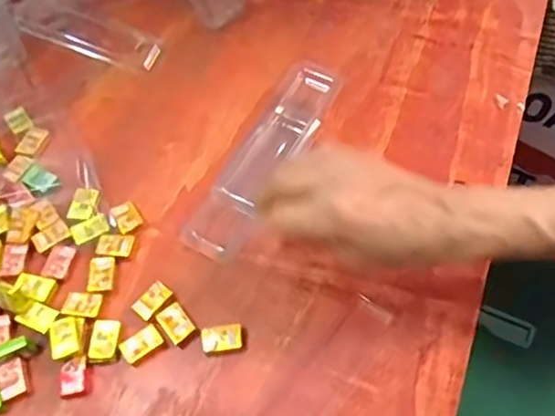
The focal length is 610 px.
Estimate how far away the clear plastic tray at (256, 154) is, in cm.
47.1
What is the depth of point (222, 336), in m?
0.40
